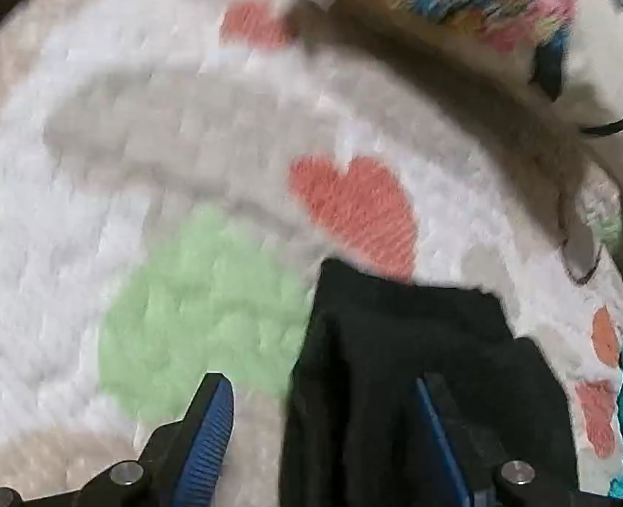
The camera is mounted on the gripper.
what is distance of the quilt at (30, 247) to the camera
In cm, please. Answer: about 13.9 cm
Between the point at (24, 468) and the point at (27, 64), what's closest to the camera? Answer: the point at (24, 468)
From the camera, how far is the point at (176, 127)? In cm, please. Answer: about 19.4 cm
